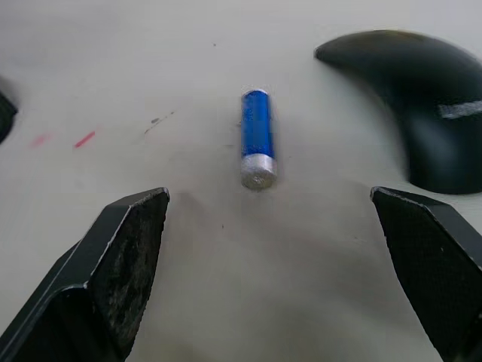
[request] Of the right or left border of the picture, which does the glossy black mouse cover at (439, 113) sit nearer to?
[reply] right
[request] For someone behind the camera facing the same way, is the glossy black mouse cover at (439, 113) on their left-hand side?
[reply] no
